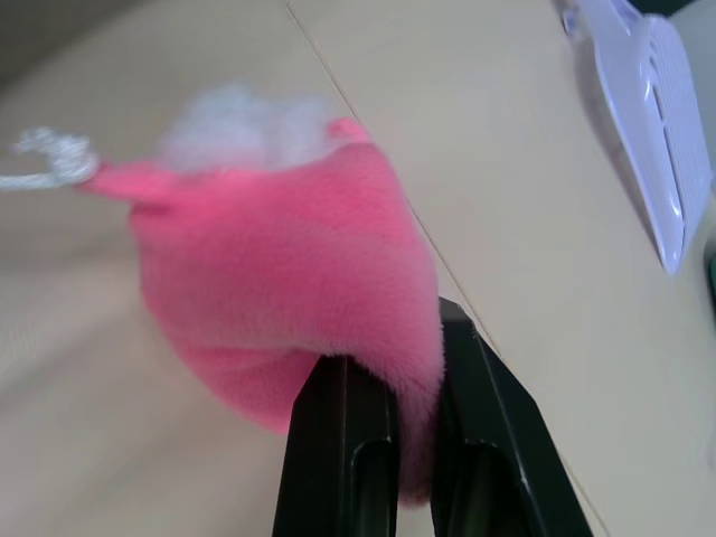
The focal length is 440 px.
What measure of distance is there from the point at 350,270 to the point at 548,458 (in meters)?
0.037

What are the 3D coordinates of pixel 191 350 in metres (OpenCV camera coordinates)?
(-0.039, 0.019, 0.102)

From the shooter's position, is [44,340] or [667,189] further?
[667,189]

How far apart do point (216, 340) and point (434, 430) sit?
47 millimetres

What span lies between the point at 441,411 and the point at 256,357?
0.039 metres

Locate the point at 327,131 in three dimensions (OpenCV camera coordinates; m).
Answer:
(-0.010, -0.044, 0.143)

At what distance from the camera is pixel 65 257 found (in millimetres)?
101

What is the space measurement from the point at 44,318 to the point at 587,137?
0.337m

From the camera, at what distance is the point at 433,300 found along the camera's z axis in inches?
2.70

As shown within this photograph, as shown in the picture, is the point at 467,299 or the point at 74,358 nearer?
the point at 74,358

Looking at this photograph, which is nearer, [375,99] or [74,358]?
[74,358]

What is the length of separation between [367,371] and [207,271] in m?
0.038

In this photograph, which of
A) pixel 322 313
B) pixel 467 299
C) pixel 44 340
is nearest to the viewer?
pixel 322 313

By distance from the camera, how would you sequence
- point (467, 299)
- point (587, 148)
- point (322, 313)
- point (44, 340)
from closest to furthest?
point (322, 313) → point (44, 340) → point (467, 299) → point (587, 148)

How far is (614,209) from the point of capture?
30.5 centimetres

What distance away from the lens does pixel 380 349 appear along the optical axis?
0.063 meters

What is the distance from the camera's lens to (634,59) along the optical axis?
11.91 inches

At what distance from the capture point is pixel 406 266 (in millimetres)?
68

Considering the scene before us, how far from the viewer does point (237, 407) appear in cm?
10.8

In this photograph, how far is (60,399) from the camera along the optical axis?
3.87 inches

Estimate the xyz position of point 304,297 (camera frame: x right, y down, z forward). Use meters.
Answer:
(-0.008, 0.005, 0.068)

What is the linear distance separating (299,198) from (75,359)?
68 mm

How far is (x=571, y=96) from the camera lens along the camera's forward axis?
1.040 ft
